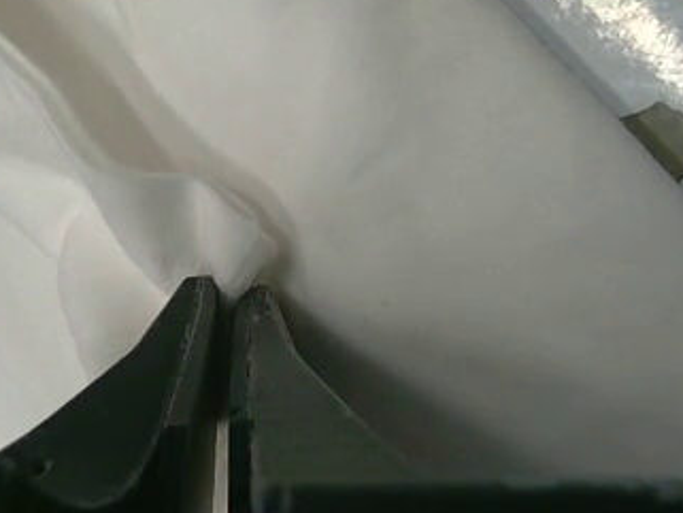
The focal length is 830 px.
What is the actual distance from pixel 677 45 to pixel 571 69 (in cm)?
1.5

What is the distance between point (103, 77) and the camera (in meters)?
0.161

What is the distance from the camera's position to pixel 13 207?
0.193 metres

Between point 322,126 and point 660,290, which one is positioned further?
point 322,126

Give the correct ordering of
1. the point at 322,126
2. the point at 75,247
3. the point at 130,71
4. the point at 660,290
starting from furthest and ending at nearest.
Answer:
the point at 75,247
the point at 130,71
the point at 322,126
the point at 660,290

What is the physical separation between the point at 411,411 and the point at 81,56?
96 mm

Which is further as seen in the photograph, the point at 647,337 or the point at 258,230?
the point at 258,230

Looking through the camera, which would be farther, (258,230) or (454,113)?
(258,230)

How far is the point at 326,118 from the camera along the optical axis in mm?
132

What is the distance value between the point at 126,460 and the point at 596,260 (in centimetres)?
6.9

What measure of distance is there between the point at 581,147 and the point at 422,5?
32 millimetres

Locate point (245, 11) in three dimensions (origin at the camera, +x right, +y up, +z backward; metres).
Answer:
(-0.016, 0.042, -0.137)

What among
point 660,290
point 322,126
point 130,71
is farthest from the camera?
point 130,71

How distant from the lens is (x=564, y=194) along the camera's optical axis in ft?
0.381

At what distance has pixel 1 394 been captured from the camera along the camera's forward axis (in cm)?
22.2

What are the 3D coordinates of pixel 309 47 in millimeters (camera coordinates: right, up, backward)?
(-5, 34, -131)

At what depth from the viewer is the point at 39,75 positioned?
16.3 centimetres

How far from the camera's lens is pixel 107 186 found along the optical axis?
158 millimetres

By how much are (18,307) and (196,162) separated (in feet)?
0.280

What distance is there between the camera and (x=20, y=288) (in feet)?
0.680

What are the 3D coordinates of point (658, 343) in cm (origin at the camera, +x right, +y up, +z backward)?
(4.1, -1.1, -11.2)

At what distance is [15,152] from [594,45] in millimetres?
125

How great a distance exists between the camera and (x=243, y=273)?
0.144 meters
